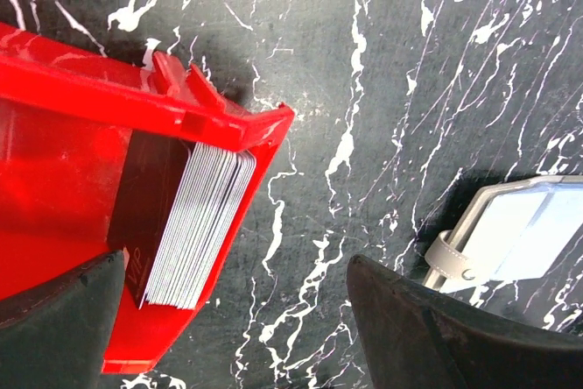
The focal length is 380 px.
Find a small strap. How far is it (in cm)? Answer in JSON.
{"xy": [446, 260], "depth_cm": 27.0}
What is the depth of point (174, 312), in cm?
19.2
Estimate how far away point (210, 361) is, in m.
0.312
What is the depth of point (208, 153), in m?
0.145
